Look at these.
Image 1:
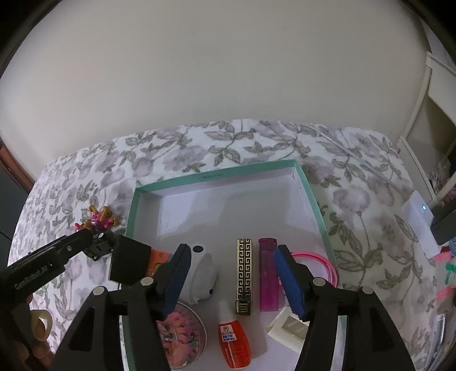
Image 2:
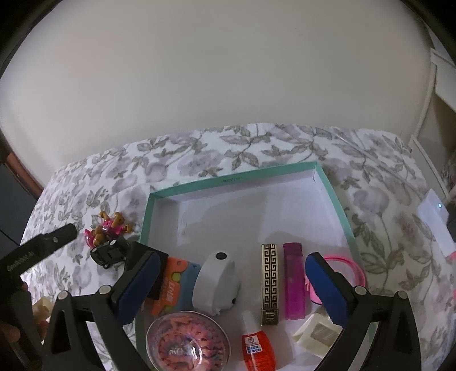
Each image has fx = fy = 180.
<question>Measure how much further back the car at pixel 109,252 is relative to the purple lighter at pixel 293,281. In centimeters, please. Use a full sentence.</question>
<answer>The car at pixel 109,252 sits deeper in the scene than the purple lighter at pixel 293,281, by 3.8 cm.</answer>
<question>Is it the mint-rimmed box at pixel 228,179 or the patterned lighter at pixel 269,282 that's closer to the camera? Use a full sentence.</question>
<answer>Between the mint-rimmed box at pixel 228,179 and the patterned lighter at pixel 269,282, the one closer to the camera is the patterned lighter.</answer>
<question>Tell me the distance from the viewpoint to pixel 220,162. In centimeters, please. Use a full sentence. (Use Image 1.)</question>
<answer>The estimated depth of pixel 220,162 from the camera is 26.9 cm.</answer>
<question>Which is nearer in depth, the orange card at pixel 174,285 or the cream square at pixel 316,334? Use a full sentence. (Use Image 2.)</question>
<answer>Depth-wise, of the orange card at pixel 174,285 and the cream square at pixel 316,334, the nearer is the cream square.</answer>
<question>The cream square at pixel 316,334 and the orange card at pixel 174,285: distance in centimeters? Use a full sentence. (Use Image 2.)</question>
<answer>distance from the cream square at pixel 316,334 to the orange card at pixel 174,285 is roughly 14.0 cm</answer>
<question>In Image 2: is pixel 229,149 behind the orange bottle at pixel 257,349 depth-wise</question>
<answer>Yes.</answer>
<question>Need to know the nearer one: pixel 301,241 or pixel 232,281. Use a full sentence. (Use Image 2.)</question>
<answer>Pixel 301,241 and pixel 232,281 differ in depth, and the closer of them is pixel 232,281.</answer>
